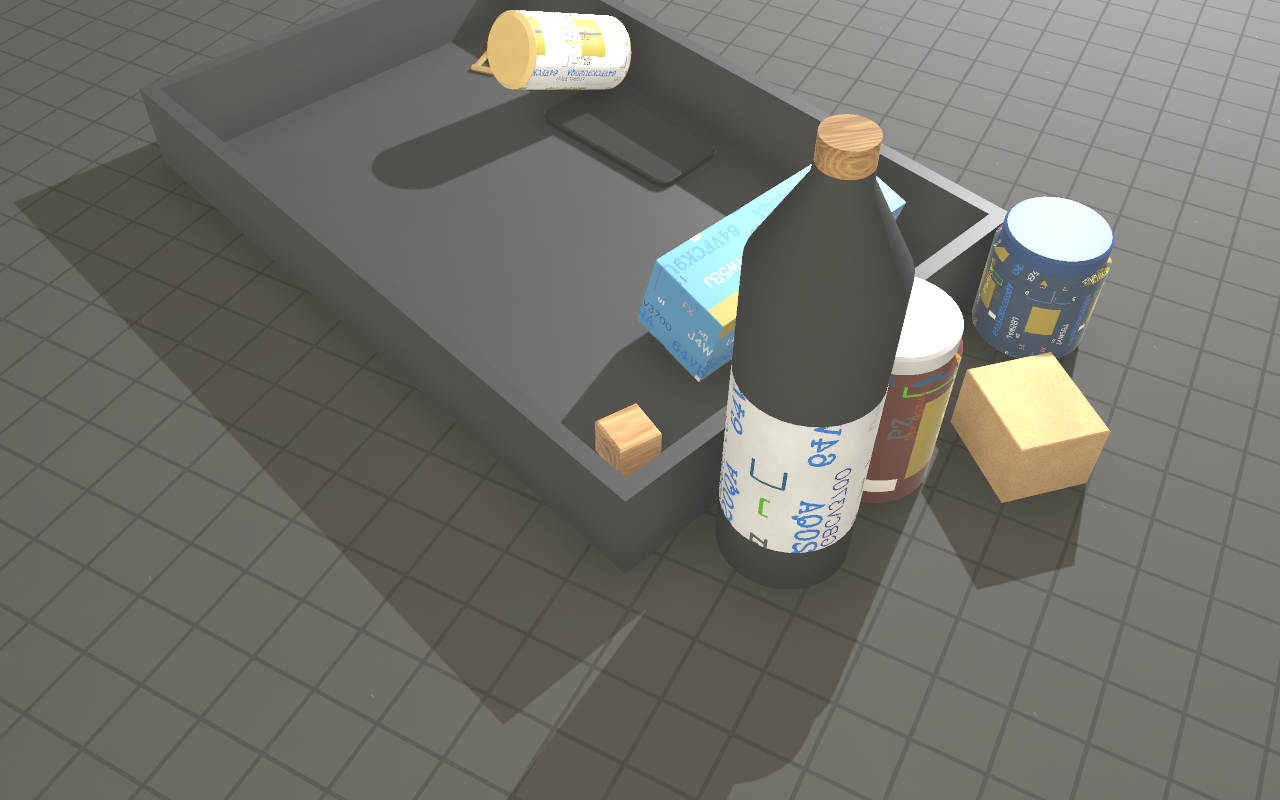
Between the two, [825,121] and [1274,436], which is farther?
[1274,436]

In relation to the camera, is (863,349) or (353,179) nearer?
(863,349)

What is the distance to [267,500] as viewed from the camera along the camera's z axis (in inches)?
30.69

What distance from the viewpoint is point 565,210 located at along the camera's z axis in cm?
99.0

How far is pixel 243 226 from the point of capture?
37.82 inches

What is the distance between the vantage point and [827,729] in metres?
0.671

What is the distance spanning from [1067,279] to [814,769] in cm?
39.0

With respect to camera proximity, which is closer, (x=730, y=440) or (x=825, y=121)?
(x=825, y=121)

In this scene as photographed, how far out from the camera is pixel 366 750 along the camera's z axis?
0.659 meters

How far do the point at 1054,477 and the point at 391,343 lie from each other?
47.1cm

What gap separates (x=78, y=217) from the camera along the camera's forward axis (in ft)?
3.218

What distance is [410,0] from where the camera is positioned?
1110mm

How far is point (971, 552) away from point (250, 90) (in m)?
0.735

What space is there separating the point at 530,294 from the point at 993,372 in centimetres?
35.6

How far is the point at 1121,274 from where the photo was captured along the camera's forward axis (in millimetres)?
946

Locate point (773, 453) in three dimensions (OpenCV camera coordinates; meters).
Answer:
(0.074, 0.030, 0.646)

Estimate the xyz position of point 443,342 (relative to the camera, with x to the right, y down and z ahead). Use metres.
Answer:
(-0.131, -0.038, 0.777)
